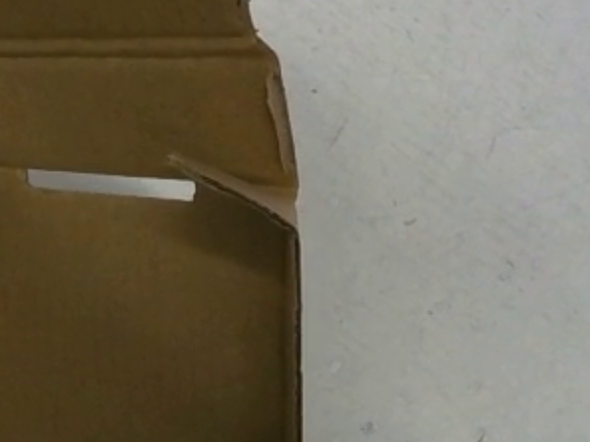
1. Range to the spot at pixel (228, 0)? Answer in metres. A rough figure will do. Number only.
0.12
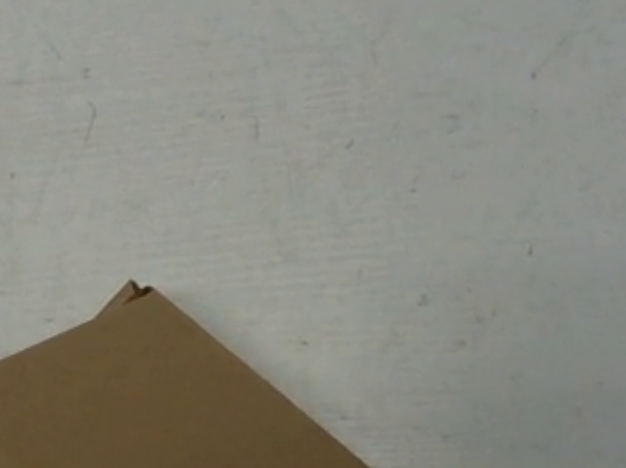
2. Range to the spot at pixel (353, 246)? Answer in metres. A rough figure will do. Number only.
0.29
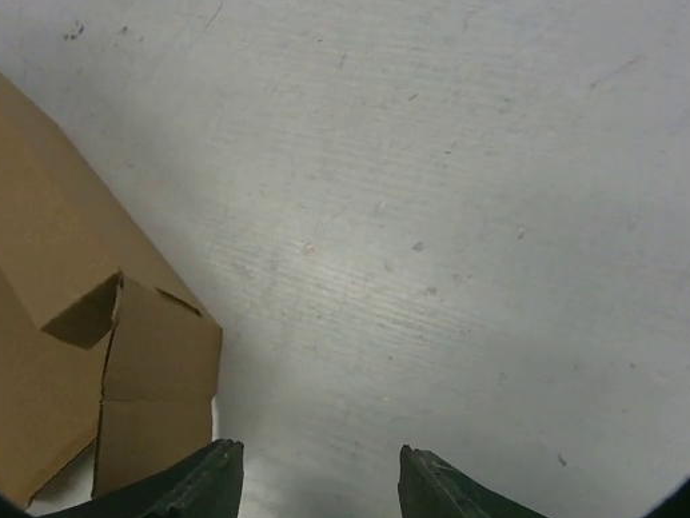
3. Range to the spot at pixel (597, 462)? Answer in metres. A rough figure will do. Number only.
0.17
